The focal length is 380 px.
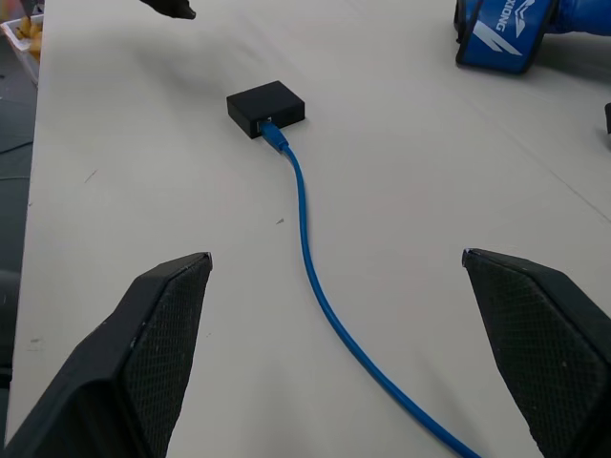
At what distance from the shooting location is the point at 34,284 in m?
0.225

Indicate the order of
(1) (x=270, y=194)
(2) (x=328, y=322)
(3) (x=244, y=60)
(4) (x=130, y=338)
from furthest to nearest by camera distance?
(3) (x=244, y=60)
(1) (x=270, y=194)
(2) (x=328, y=322)
(4) (x=130, y=338)

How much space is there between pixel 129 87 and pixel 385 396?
354 millimetres

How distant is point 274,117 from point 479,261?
25.4cm

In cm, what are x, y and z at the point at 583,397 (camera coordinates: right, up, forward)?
(4.6, -2.7, 6.0)

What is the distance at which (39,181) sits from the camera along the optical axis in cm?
28.5

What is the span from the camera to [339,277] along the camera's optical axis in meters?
0.229

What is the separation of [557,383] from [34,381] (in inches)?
8.64

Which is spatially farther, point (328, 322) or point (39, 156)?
point (39, 156)

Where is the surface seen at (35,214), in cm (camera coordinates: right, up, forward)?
(-18.6, 1.0, 26.3)

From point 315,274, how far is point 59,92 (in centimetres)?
32.3

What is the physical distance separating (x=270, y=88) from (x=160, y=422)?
0.314 metres

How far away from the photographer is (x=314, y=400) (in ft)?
0.579

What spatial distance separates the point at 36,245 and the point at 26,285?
0.106 ft

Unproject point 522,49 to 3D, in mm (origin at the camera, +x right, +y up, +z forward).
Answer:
(223, 180, 373)

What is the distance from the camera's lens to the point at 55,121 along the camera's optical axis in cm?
33.3

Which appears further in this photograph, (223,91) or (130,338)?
(223,91)

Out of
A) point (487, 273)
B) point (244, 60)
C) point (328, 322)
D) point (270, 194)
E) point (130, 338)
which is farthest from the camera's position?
point (244, 60)

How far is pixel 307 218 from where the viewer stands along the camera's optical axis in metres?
0.263

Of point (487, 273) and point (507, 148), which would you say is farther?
point (507, 148)

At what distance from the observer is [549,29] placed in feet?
1.270

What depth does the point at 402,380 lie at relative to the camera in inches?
7.25

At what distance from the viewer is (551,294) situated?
0.070 m
